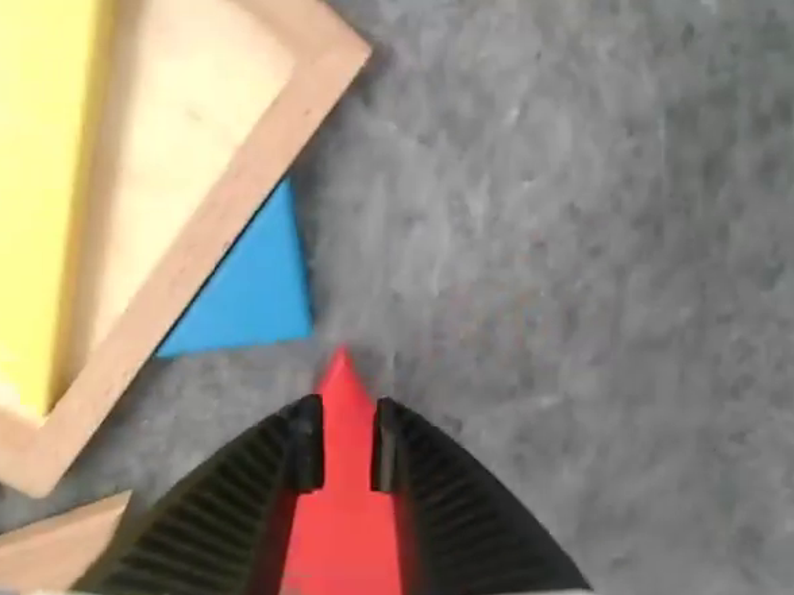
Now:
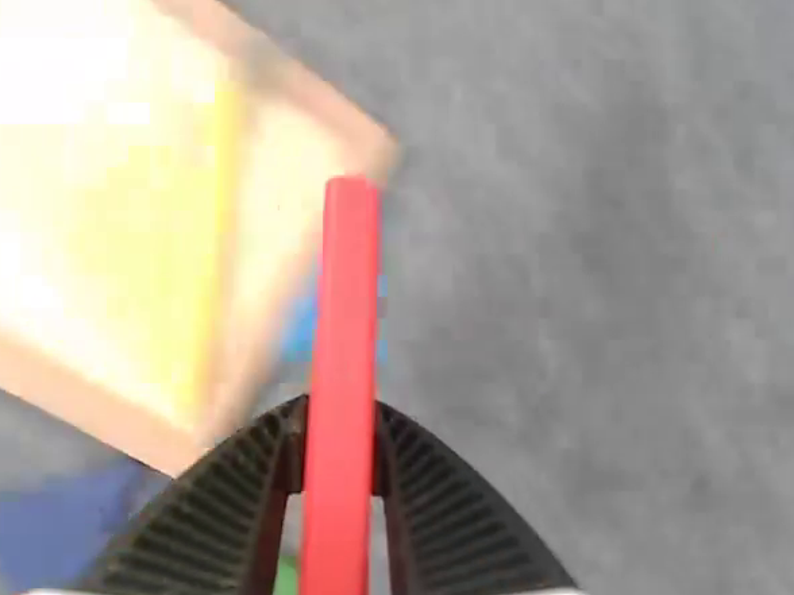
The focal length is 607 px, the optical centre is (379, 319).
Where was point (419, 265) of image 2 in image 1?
[391, 233]
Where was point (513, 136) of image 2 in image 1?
[558, 43]
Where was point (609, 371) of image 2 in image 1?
[652, 399]
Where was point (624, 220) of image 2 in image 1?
[713, 188]
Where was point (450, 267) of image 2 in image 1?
[437, 241]
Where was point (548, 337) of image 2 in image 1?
[571, 348]
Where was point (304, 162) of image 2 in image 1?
[212, 66]
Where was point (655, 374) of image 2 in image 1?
[717, 407]
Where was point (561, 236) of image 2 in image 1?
[611, 206]
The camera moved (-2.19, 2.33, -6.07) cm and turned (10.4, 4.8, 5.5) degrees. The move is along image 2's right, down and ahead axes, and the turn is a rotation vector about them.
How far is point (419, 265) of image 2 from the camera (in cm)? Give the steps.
Match in image 1: (391, 233)
Lens distortion: small
Without the rotation = (391, 233) rotated by (-10.4, -4.8, -5.5) degrees = (337, 345)
Parallax in x = 337 - 419 = -82 px
Pixels from centre = 337 - 379 = -42 px
Depth = (focal length * move right - pixels from centre * move ahead) / parallax = (607 * (-2.19) - (-42) * (-6.07)) / (-82) = (-1329.33 - 254.94) / (-82) = -1584.27 / (-82) = 19.3 cm
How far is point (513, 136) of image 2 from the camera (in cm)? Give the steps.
Match in image 1: (558, 43)
Lens distortion: small
Without the rotation = (558, 43) rotated by (-10.4, -4.8, -5.5) degrees = (475, 159)
Parallax in x = 475 - 513 = -38 px
Pixels from centre = 475 - 379 = 96 px
Depth = (focal length * move right - pixels from centre * move ahead) / parallax = (607 * (-2.19) - 96 * (-6.07)) / (-38) = (-1329.33 - (-582.72)) / (-38) = -746.61 / (-38) = 19.6 cm
